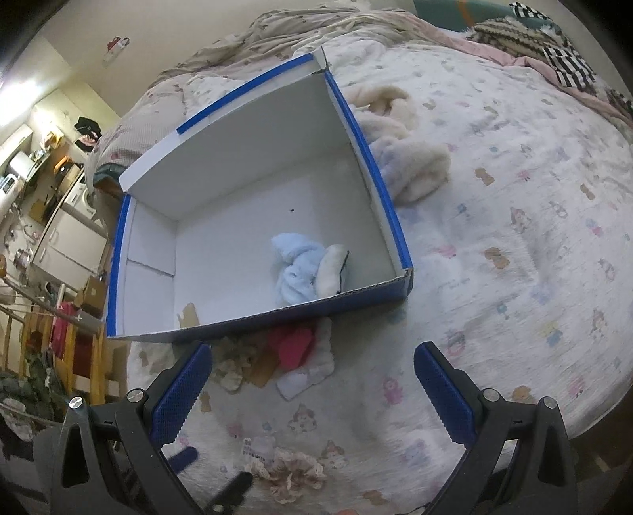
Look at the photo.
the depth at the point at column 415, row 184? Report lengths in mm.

258 mm.

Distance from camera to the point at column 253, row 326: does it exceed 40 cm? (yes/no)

No.

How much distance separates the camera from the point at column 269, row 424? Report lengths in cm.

21 cm.

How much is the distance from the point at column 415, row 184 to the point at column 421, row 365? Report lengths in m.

0.22 m.

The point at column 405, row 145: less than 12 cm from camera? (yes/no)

No.

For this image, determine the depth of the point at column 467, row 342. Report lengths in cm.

18 cm.

